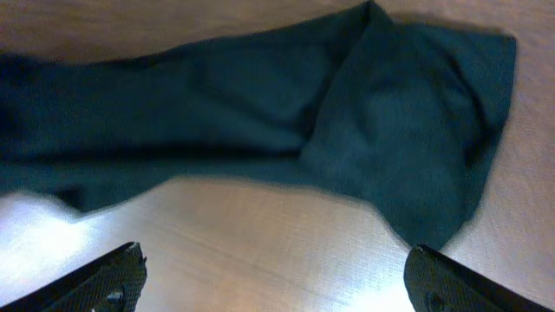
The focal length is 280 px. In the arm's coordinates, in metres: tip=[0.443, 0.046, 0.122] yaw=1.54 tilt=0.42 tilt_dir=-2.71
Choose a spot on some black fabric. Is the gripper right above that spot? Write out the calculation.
Black fabric: at (348, 103)
Spot straight below the gripper: (307, 191)
Offset right in the image ≈ 0.028 m
Offset up in the image ≈ 0.066 m
Image right, in the arm's axes = (cos(yaw), sin(yaw)) = (cos(1.54), sin(1.54)) = (0.031, 1.000)
Image up, in the arm's axes = (-sin(yaw), cos(yaw)) = (-1.000, 0.031)
Move = offset right × image right + offset up × image up = 0.028 × (0.031, 1.000) + 0.066 × (-1.000, 0.031) = (-0.065, 0.030) m
Target = tip + move = (0.443, 0.046) + (-0.065, 0.030) = (0.378, 0.076) m
Length of the move = √((-0.065)² + 0.030²) = 0.072 m
Lined up (within 0.02 m)? 0.072 ≥ 0.02, so no
